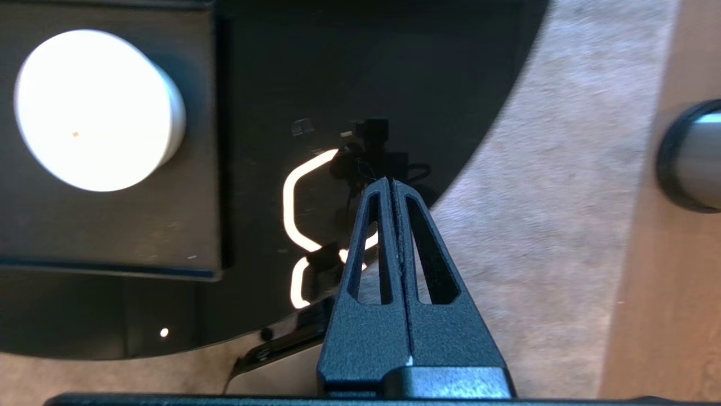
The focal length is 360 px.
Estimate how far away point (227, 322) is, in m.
0.37
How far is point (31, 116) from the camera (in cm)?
27.8
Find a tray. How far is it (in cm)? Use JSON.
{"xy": [112, 237], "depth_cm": 34.7}
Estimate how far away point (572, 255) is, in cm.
79.1
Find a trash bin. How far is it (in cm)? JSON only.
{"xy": [693, 155], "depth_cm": 69.1}
